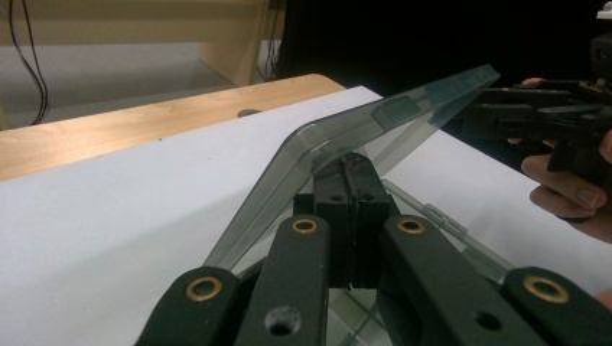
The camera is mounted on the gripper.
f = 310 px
Guess how far the lid @ x=361, y=130 is from the lens.
A) 6.4 centimeters
B) 9.7 centimeters
B)
depth of the spot at pixel x=425, y=255
A) 11.7 centimeters
B) 21.9 centimeters
C) 6.2 centimeters
D) 41.3 centimeters
C)
Of the two, the spot at pixel x=244, y=80 and the spot at pixel x=113, y=238, which one is farther back?
A) the spot at pixel x=113, y=238
B) the spot at pixel x=244, y=80
B)
How distant is the lid @ x=361, y=130 from the spot at pixel x=205, y=65?
A) 222.0 centimeters
B) 143.6 centimeters
C) 92.9 centimeters
D) 60.1 centimeters
A)
